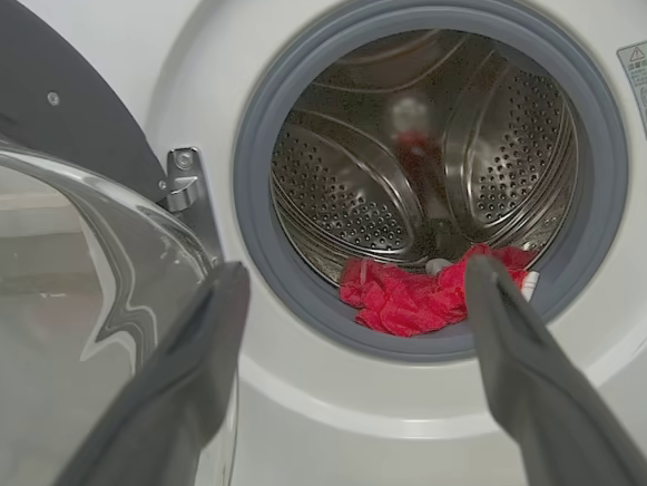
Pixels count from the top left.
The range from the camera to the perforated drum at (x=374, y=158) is 0.76 meters.
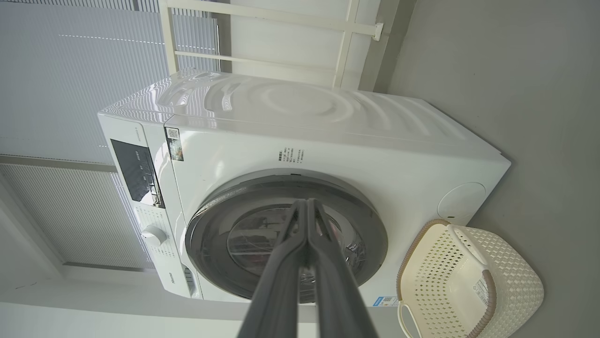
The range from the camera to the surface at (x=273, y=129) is 0.41 meters.
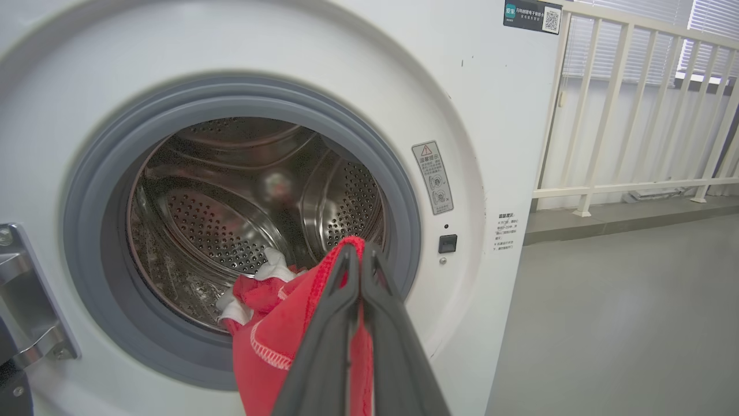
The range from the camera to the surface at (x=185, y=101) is 0.20 meters.
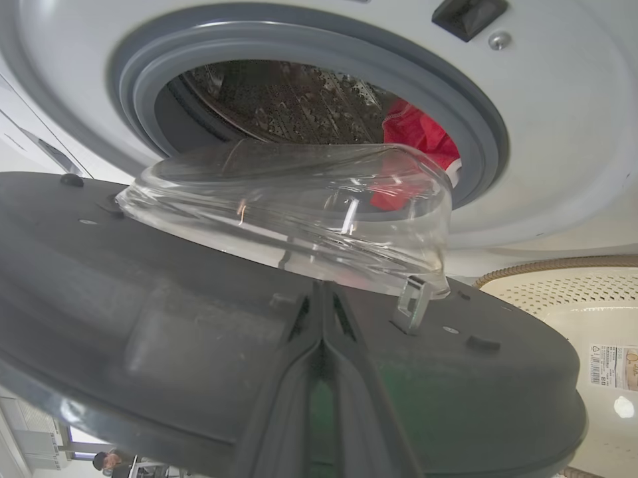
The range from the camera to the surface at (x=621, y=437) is 0.40 meters.
